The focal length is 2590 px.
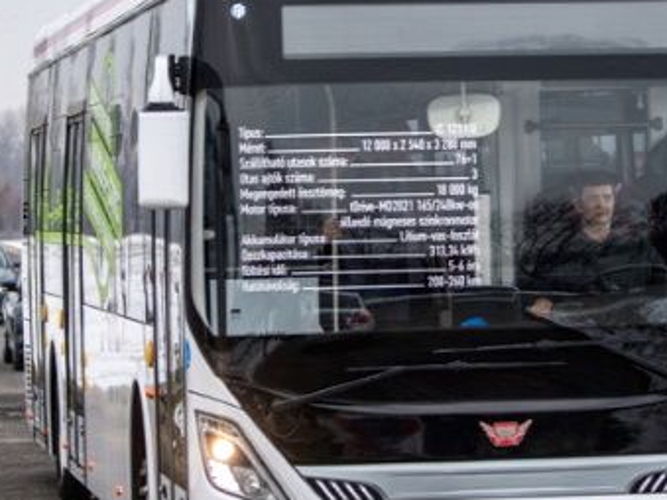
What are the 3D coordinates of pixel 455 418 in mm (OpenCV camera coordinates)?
(480, 662, 10176)

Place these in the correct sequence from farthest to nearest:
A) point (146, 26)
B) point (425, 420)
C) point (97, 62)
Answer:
point (97, 62)
point (146, 26)
point (425, 420)

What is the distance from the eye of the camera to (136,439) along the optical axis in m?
12.7

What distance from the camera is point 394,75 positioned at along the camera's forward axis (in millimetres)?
10297

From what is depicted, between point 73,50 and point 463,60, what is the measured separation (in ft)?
20.0

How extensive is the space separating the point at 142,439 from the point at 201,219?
2.44 metres

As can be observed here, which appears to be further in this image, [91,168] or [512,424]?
[91,168]

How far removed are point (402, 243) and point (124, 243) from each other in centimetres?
310

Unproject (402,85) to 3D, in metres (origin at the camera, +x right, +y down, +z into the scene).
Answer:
(0.27, -0.65, 10.30)

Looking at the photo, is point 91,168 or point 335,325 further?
point 91,168

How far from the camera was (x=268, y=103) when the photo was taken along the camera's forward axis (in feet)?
33.7

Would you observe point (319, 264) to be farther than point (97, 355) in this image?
No

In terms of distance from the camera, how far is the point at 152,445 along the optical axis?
1186cm

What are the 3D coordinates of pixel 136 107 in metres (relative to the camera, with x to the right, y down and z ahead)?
(-0.96, -0.70, 12.67)

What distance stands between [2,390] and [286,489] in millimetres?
21173

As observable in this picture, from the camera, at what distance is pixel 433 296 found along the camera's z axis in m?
10.2

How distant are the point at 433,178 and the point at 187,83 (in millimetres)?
1057

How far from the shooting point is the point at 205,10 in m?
10.4

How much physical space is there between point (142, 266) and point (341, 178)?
2.13m

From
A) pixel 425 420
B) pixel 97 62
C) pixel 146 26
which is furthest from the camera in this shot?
pixel 97 62

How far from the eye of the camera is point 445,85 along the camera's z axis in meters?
10.3

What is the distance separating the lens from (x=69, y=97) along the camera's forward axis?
643 inches

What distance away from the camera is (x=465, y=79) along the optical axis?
407 inches
